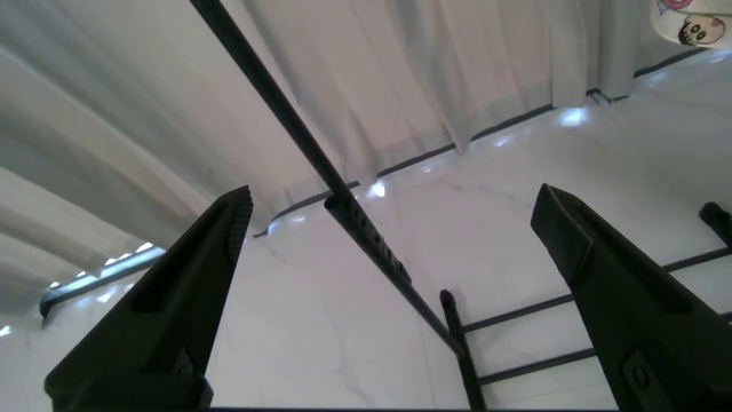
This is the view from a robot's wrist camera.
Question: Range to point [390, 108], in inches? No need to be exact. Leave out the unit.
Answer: 53

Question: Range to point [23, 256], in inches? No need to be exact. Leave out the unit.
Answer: 69

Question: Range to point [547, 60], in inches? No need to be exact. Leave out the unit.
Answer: 49

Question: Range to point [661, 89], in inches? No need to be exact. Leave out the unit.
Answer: 48

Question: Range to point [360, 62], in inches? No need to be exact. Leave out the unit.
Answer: 47

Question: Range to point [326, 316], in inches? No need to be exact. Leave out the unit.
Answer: 50

